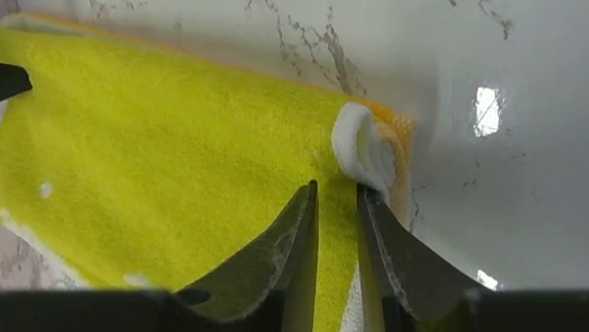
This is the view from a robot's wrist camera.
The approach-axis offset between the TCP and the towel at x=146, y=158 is 4.3 centimetres.
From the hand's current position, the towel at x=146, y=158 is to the left.
